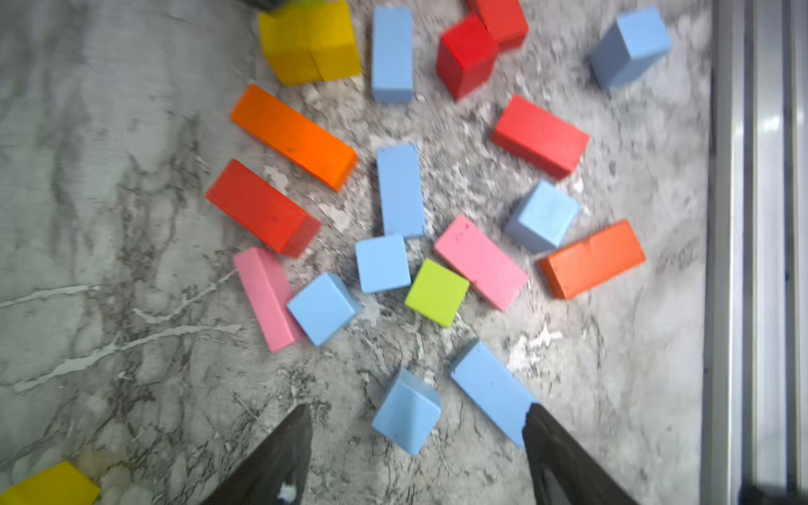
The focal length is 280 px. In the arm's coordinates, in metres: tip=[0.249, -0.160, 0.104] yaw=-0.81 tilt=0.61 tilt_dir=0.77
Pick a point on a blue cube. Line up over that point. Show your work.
Blue cube: at (406, 411)
Going straight down, the gripper lands at: (413, 357)
Error right in the picture ≈ -0.004 m
Error up in the picture ≈ -0.021 m
Picture right, in the arm's axes = (cos(yaw), sin(yaw)) = (cos(-0.81), sin(-0.81)) = (0.689, -0.724)
Picture up, in the arm's axes = (-sin(yaw), cos(yaw)) = (0.724, 0.689)
Move = error right × picture right + error up × picture up = -0.004 × (0.689, -0.724) + (-0.021) × (0.724, 0.689) = (-0.018, -0.012) m
New position = tip + move = (0.249, -0.160) + (-0.018, -0.012) = (0.231, -0.172) m
Length of the move = √((-0.018)² + (-0.012)²) = 0.022 m
Lined up already (within 0.02 m)? 0.022 ≥ 0.02, so no
